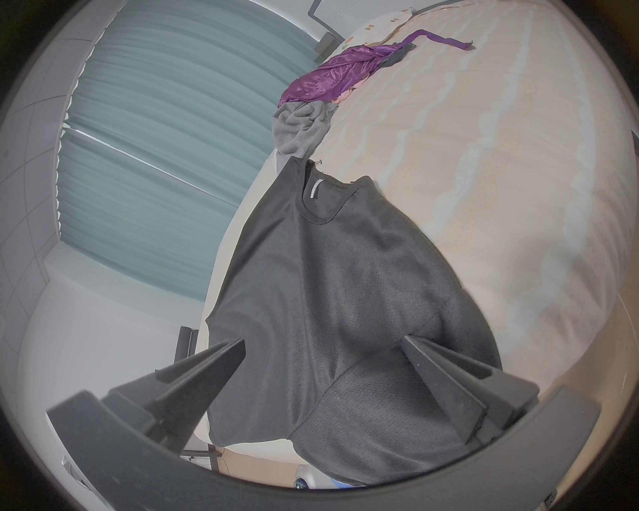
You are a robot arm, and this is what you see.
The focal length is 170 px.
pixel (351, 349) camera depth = 11.3 cm
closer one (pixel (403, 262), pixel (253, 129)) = pixel (403, 262)
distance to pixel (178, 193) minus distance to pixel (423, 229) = 122.6 cm
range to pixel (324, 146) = 30.6 cm
